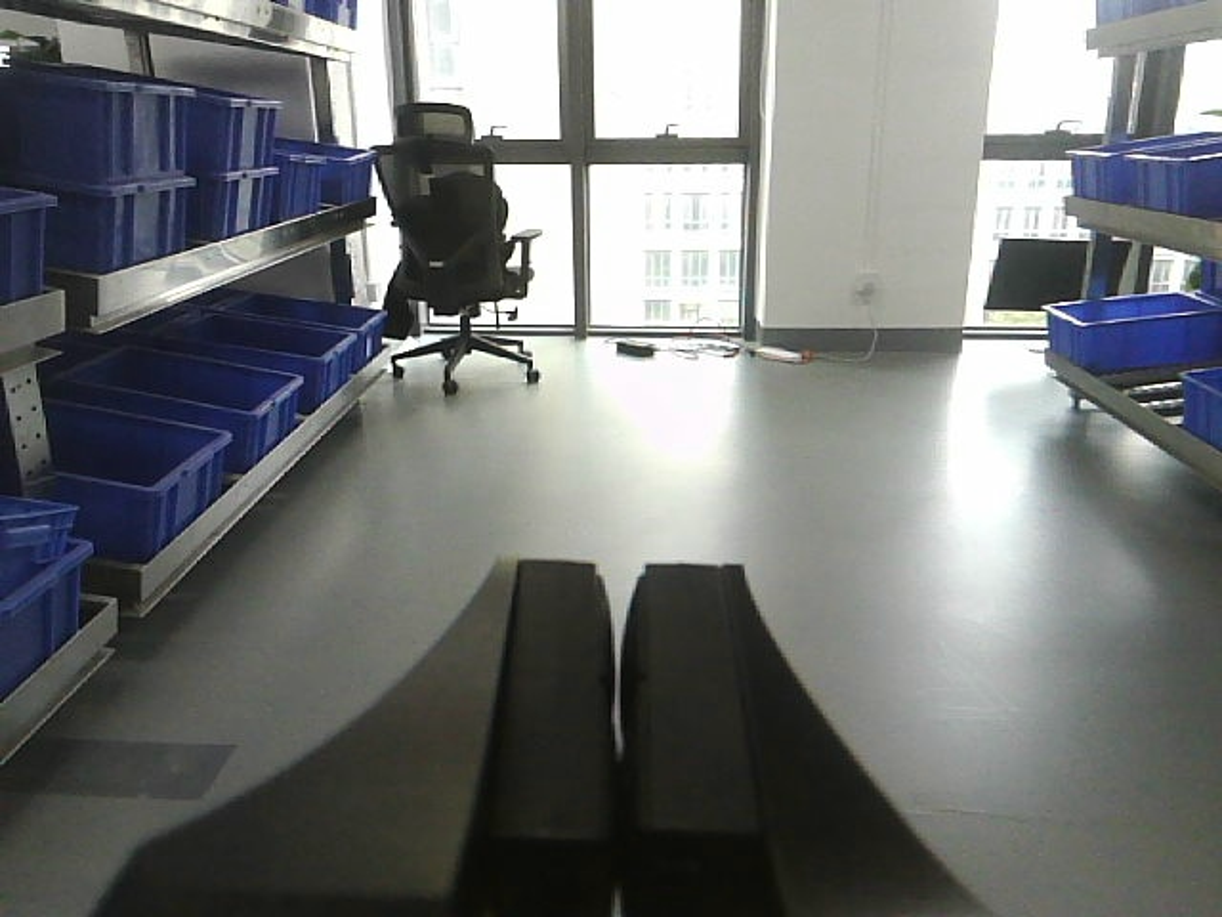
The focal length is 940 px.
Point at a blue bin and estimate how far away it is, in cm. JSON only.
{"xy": [128, 488], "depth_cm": 173.9}
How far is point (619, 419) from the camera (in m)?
3.26
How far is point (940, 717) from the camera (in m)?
1.61
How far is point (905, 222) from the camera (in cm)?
403.3
